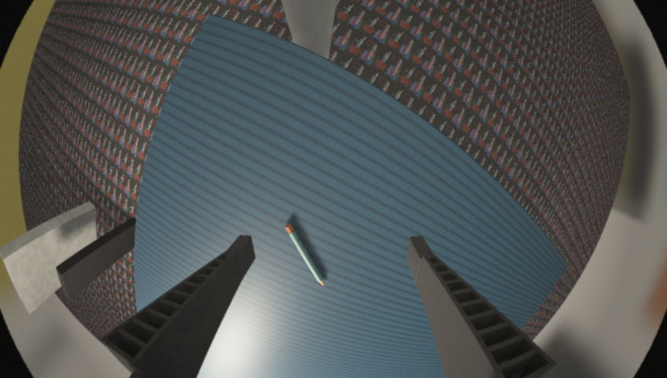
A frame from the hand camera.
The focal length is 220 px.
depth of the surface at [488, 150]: 111 centimeters
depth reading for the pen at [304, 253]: 24 centimeters
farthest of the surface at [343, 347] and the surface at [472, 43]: the surface at [472, 43]
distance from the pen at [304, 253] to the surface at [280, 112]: 15 centimeters
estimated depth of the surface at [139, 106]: 91 centimeters
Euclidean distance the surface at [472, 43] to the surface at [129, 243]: 256 centimeters
